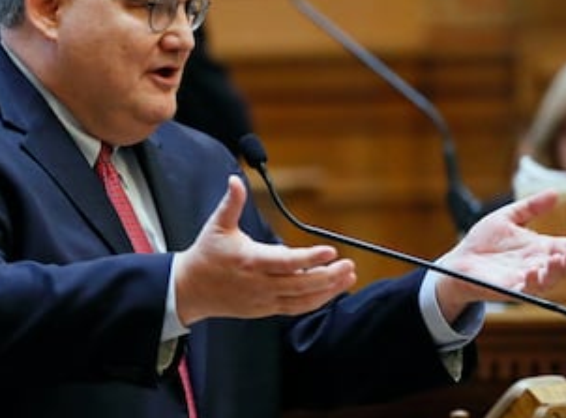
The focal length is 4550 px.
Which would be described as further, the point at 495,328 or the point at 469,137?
the point at 469,137

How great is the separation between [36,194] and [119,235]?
0.18 meters

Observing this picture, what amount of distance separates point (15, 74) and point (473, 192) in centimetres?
790

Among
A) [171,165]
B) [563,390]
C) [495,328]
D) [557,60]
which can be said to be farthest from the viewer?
[557,60]

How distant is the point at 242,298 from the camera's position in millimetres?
4800

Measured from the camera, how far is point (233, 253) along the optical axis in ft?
15.5

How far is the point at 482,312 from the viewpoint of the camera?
230 inches

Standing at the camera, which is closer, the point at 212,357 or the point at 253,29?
the point at 212,357

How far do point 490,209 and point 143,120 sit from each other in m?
3.33

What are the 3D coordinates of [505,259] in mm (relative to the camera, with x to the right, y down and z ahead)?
(268, 61, 5486)

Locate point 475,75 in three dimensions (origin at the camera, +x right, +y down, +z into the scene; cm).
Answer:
(58, -40, 1377)

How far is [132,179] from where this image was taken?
19.5ft

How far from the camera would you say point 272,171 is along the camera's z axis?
12572mm

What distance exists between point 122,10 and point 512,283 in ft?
2.01

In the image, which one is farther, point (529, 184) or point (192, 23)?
point (529, 184)

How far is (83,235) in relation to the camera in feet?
18.2

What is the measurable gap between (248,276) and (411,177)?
9.16m

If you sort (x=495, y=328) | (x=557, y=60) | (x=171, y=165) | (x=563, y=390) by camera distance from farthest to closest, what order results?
(x=557, y=60) > (x=495, y=328) > (x=171, y=165) > (x=563, y=390)

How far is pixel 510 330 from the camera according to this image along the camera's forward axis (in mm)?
7287

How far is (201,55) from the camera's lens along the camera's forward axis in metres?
9.60

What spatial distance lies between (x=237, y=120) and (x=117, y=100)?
4148 millimetres

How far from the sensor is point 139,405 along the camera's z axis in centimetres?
548

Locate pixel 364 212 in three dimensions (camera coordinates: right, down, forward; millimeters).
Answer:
(249, 11, 13886)
